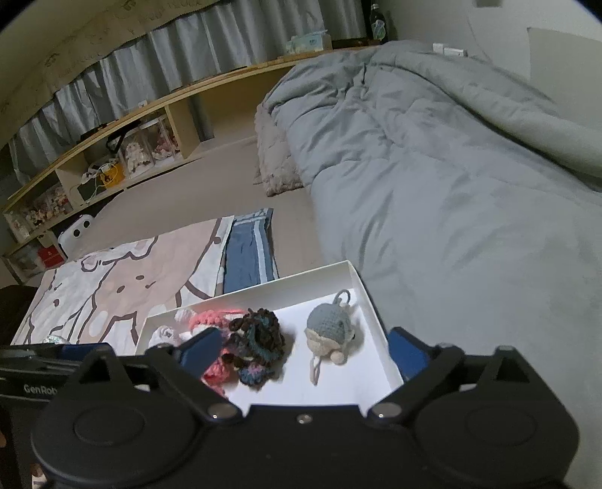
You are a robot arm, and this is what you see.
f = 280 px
Query: Pixel 117,78 and pixel 279,267: which of them is farther from the lens?
Result: pixel 117,78
Query: How far does pixel 466,256 lie from the point of view of this shot in centimeters? Spell it out.
Result: twenty-two centimetres
Query: Tell me how far it is between pixel 219,99 and pixel 117,78. (in centimeters) Spell it out.
Result: sixty centimetres
Query: Is the distance from the camera to pixel 139,204 smaller than the distance from the camera to pixel 219,99?
Result: yes
Query: Roughly how far is pixel 279,267 from pixel 466,256 in the actual scene in centimeters? Spell it out.
Result: thirty-three centimetres
Query: I'm trying to tell which is farther from the camera, pixel 130,101 or pixel 68,296.
Result: pixel 130,101
Query: distance from pixel 130,101 to pixel 139,204 in centimeters? Spell it out.
Result: seventy centimetres
